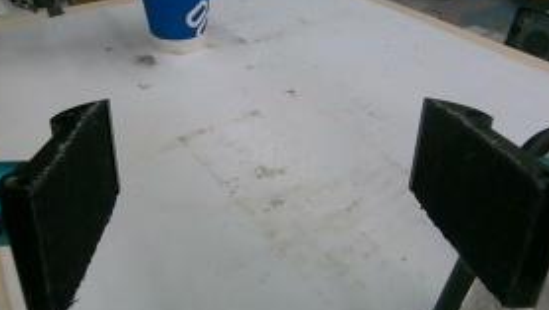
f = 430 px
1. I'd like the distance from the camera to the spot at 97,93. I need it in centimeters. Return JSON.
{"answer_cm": 37.6}
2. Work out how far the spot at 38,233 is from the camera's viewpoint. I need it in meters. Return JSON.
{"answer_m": 0.068}
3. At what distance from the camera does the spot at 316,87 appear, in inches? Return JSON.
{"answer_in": 16.0}
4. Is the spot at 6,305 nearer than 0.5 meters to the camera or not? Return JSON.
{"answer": true}
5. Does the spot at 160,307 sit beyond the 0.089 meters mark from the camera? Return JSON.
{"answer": true}
